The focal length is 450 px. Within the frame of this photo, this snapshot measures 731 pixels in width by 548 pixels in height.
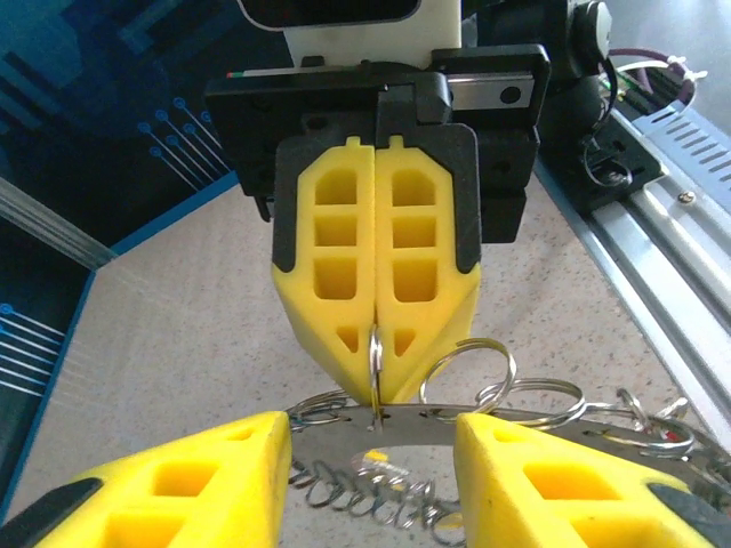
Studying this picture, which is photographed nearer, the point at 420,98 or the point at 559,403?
the point at 420,98

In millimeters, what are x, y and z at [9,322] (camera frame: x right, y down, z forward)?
(-542, 75, 670)

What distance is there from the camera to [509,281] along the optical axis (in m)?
0.363

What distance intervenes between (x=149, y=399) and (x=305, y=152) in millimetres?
499

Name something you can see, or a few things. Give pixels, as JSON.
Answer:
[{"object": "keyring", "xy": [511, 384]}]

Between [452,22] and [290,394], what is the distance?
35.5 cm

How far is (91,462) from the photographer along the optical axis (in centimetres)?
50.3

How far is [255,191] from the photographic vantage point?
6.17 inches

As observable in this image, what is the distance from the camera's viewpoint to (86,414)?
0.561m

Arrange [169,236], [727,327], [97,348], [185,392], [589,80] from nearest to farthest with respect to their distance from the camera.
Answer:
1. [727,327]
2. [589,80]
3. [185,392]
4. [97,348]
5. [169,236]

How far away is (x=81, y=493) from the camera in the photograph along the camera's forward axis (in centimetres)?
6.0

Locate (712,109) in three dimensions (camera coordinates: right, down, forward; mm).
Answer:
(286, -136, 363)

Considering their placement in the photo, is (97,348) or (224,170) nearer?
(97,348)

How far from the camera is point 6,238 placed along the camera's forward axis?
718 mm

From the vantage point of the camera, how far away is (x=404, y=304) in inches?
4.02

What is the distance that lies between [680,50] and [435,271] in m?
0.464

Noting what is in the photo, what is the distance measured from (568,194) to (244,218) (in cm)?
43.0

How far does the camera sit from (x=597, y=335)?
30.5cm
